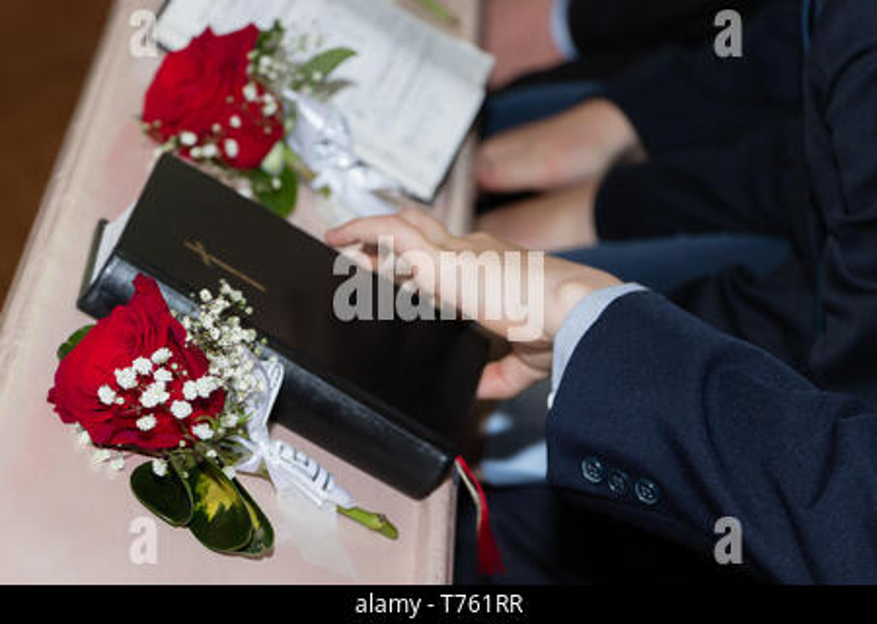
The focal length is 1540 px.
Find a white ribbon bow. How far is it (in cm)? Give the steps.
Pixel: (283, 453)
Endpoints: (254, 371), (320, 506)
Span in the image = √((320 - 254)² + (506 - 371)²) = 150 px
Actual span ≈ 6.9 cm
Depth = focal length × actual span / span in the image = 1540 × 6.9 / 150 = 70.8 cm
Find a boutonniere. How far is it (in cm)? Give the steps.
Pixel: (190, 416)
Endpoints: (88, 326), (396, 537)
Span in the image = √((396 - 88)² + (537 - 326)²) = 373 px
Actual span ≈ 16.3 cm
Depth = focal length × actual span / span in the image = 1540 × 16.3 / 373 = 67.3 cm
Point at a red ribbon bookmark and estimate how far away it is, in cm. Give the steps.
Pixel: (482, 525)
Endpoints: (460, 457), (494, 574)
Span in the image = √((494 - 460)² + (574 - 457)²) = 122 px
Actual span ≈ 6.4 cm
Depth = focal length × actual span / span in the image = 1540 × 6.4 / 122 = 80.8 cm
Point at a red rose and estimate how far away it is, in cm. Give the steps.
Pixel: (137, 390)
Endpoints: (98, 445), (168, 311)
Span in the image = √((168 - 98)² + (445 - 311)²) = 151 px
Actual span ≈ 6.4 cm
Depth = focal length × actual span / span in the image = 1540 × 6.4 / 151 = 65.3 cm
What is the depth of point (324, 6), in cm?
85.3
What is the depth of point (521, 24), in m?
1.148
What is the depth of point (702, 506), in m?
0.702
